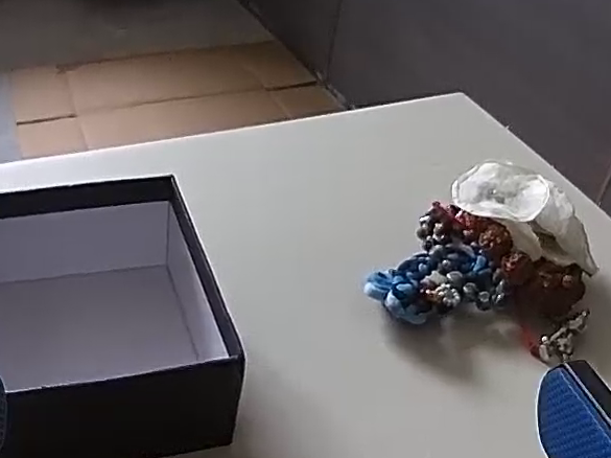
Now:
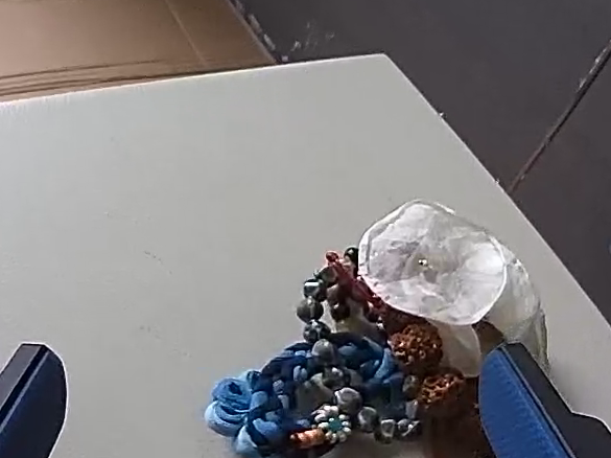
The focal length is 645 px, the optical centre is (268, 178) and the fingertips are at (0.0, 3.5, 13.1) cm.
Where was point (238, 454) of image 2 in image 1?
[387, 312]
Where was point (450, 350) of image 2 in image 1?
[517, 240]
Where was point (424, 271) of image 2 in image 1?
[495, 197]
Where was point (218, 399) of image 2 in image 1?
[372, 281]
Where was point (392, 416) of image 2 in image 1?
[487, 291]
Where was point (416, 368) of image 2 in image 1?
[496, 251]
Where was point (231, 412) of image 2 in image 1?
[380, 285]
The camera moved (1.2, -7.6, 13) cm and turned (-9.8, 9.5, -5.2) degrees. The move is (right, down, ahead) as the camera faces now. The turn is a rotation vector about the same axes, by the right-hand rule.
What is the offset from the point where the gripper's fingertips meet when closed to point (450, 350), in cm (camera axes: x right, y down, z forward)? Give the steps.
Match in image 1: (517, 240)
Lens distortion: significant, but it mostly cancels in the depth
With the camera's turn undone = (517, 240) rotated by (9.8, -9.5, 5.2) degrees = (398, 145)
Parallax in y = 145 − 350 = -205 px
Pixels from centre = 145 − 178 = -33 px
Depth = (focal length × move down − pixels from centre × move ahead) ÷ parallax = (645 × (-7.6) − (-33) × 13) ÷ (-205) = (-4902 − (-429)) ÷ (-205) = -4473 ÷ (-205) = 21.8 cm
Right of the camera ≈ 6.5 cm
Down from the camera ≈ 6.1 cm
Offset = (right, down, depth) − fingertips = (6.5, 6.1, 21.8) − (0.0, 3.5, 13.1) = (6.5, 2.6, 8.7) cm
If I closed now, would that point be between the fingertips? no
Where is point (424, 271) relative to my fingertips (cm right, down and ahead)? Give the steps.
Match in image 1: (495, 197)
Lens distortion: small
With the camera's turn undone = (495, 197) rotated by (9.8, -9.5, 5.2) degrees = (384, 103)
Parallax in y = 103 − 271 = -168 px
Pixels from centre = 103 − 178 = -75 px
Depth = (focal length × move down − pixels from centre × move ahead) ÷ parallax = (645 × (-7.6) − (-75) × 13) ÷ (-168) = (-4902 − (-975)) ÷ (-168) = -3927 ÷ (-168) = 23.4 cm
Right of the camera ≈ 5.8 cm
Down from the camera ≈ 3.4 cm
Offset = (right, down, depth) − fingertips = (5.8, 3.4, 23.4) − (0.0, 3.5, 13.1) = (5.8, -0.1, 10.3) cm
If I closed now, would that point be between the fingertips? no
